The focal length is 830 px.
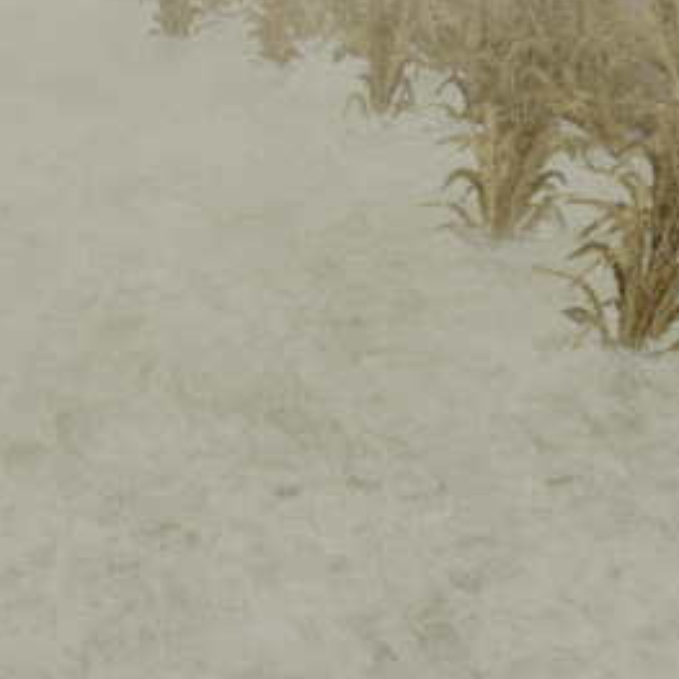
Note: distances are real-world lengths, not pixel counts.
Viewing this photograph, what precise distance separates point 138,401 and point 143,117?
14.9ft

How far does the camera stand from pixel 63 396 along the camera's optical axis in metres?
5.49

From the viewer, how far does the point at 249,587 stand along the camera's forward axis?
462 centimetres

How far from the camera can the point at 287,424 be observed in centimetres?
553

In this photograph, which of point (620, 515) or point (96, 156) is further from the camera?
point (96, 156)

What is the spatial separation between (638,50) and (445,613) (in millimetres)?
6078

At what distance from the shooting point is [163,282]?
6566 mm

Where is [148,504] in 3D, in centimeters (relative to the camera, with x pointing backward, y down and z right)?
(-493, 94, -113)

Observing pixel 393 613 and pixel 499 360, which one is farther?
pixel 499 360

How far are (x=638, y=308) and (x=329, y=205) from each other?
308 centimetres

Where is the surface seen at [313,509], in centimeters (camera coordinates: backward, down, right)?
(-505, 93, -19)

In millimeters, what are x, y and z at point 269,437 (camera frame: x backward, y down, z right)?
(-5431, 590, -474)

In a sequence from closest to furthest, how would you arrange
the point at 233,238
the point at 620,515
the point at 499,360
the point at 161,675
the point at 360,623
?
the point at 161,675, the point at 360,623, the point at 620,515, the point at 499,360, the point at 233,238

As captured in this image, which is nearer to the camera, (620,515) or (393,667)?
(393,667)

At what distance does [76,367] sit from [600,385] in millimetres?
3529

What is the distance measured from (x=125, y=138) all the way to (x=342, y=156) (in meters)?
2.33

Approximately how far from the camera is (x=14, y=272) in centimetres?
649

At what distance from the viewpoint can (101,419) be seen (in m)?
5.38

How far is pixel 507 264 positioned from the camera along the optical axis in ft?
23.4

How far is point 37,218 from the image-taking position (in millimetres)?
7149

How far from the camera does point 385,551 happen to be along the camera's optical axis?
4907mm

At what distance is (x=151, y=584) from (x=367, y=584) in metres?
1.13

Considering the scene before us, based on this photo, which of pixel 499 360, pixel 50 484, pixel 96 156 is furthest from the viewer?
pixel 96 156
